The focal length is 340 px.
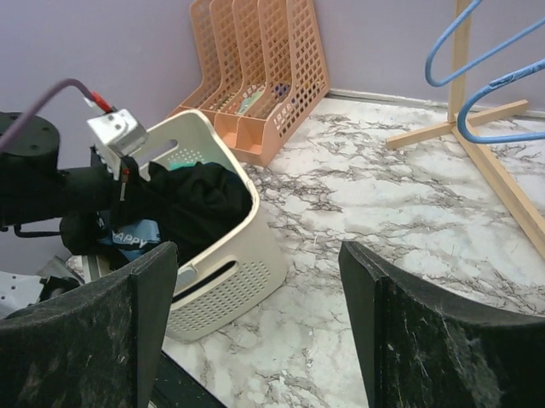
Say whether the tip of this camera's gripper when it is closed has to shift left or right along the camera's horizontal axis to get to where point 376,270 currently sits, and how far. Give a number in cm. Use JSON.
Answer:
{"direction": "right", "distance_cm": 3.9}

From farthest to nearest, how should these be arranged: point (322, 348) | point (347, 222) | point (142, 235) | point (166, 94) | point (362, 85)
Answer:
point (166, 94)
point (362, 85)
point (347, 222)
point (322, 348)
point (142, 235)

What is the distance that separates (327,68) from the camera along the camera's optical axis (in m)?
0.874

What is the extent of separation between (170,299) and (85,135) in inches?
31.28

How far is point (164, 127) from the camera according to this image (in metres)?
0.674

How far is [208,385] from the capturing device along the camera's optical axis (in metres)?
0.507

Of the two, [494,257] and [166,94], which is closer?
[494,257]

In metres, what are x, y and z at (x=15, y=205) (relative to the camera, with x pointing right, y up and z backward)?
(-0.251, 0.000, -0.322)

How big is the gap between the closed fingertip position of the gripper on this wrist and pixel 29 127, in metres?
0.288

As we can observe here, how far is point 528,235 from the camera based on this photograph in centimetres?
49.0

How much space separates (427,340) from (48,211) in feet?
1.274

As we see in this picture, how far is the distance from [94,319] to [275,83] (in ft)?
2.837

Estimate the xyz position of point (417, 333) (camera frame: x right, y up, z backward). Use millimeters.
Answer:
(32, -28, -73)

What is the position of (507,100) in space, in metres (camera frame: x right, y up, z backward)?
(0.469, 0.212, -0.667)

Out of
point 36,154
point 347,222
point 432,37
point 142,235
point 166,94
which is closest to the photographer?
point 36,154

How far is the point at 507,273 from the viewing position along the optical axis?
1.560ft

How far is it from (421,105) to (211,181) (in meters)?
0.524

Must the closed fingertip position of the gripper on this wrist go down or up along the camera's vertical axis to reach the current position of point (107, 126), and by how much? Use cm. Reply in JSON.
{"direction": "up", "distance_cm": 10.4}

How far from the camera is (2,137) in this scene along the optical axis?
0.287 m

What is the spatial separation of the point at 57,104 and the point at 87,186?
19.12 inches

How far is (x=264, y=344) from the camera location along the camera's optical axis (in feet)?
1.708

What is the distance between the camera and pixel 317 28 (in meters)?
0.795

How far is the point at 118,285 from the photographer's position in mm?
94

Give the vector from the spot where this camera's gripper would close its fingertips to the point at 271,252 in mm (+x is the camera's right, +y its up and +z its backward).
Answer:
(2, -51, -355)

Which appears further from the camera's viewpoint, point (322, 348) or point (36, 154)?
point (322, 348)

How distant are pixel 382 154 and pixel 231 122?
37.2 centimetres

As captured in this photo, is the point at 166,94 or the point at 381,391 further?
the point at 166,94
